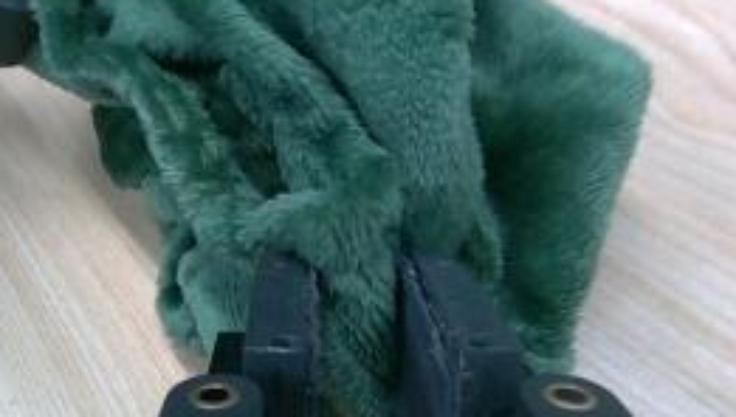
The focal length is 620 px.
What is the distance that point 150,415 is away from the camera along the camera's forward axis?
0.15 metres

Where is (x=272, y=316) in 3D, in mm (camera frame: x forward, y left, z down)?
(77, 12, 14)

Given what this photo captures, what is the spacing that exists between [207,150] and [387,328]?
0.04 meters

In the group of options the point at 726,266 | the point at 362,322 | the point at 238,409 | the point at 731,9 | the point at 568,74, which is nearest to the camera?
the point at 238,409

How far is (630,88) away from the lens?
0.405 feet

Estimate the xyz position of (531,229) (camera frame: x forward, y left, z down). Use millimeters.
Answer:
(118, -30, 4)

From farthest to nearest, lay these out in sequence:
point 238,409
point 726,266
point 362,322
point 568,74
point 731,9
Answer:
point 731,9 → point 726,266 → point 568,74 → point 362,322 → point 238,409

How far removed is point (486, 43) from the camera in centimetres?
13.5

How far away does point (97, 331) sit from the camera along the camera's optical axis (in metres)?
0.17

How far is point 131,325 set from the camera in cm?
16.5

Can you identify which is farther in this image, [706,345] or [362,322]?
[706,345]

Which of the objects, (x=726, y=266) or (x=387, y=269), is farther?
(x=726, y=266)

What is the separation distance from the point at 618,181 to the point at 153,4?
4.03 inches

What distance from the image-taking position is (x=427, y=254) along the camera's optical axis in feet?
0.31

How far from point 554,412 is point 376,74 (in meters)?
0.06

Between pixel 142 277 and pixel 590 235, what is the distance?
12.1 cm

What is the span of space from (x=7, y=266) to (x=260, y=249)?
13.1 cm

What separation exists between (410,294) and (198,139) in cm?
4.6

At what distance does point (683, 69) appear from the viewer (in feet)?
0.63

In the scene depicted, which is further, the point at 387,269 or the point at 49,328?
the point at 49,328

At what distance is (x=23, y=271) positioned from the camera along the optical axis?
18.1 cm

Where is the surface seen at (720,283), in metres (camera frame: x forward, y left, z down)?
(0.152, -0.082, 0.018)

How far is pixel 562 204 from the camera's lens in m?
0.12
